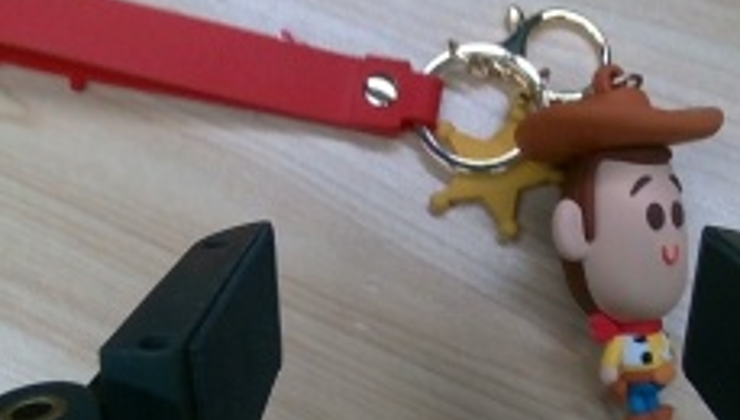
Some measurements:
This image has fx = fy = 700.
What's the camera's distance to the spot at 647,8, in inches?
The camera is 7 inches from the spot at 647,8.
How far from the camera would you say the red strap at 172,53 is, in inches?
6 inches or so.
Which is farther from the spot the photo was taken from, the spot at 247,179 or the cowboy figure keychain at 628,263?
the spot at 247,179
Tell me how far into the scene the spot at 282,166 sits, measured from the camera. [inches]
Around 6 inches.
